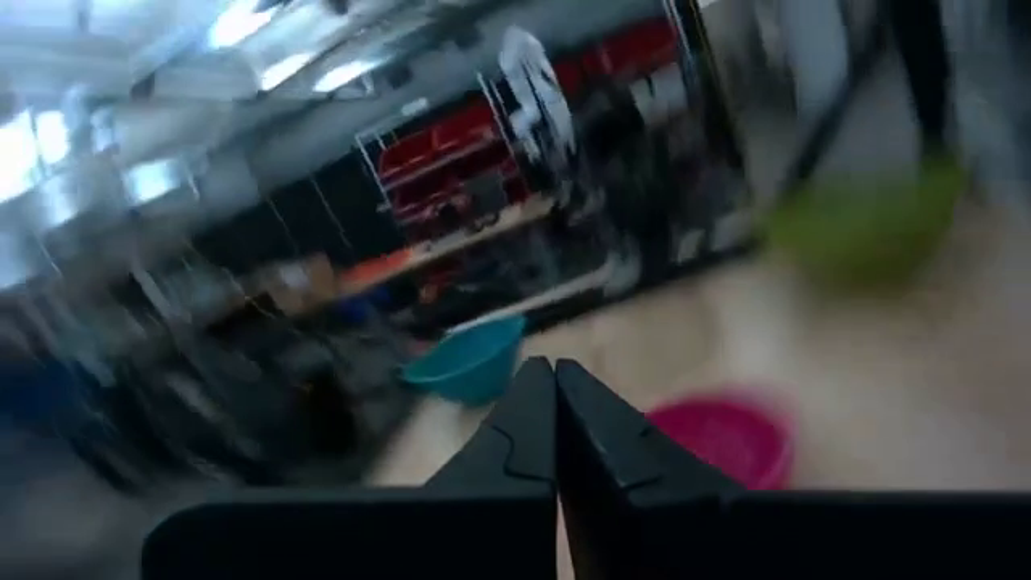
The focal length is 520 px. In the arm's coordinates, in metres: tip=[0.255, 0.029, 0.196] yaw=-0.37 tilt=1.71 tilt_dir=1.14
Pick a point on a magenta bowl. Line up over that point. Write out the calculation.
Magenta bowl: at (725, 435)
Going straight down, the gripper lands: below the picture
Error right in the picture ≈ 0.073 m
Error up in the picture ≈ 0.224 m
Picture right, in the arm's axes = (cos(yaw), sin(yaw)) = (cos(-0.37), sin(-0.37)) = (0.932, -0.362)
Picture up, in the arm's axes = (-sin(yaw), cos(yaw)) = (0.362, 0.932)
Move = error right × picture right + error up × picture up = 0.073 × (0.932, -0.362) + 0.224 × (0.362, 0.932) = (0.149, 0.182) m
Goal = tip + move = (0.255, 0.029) + (0.149, 0.182) = (0.404, 0.211) m
Length of the move = √(0.149² + 0.182²) = 0.235 m
Lined up before moving (within 0.02 m)? 0.235 ≥ 0.02, so no
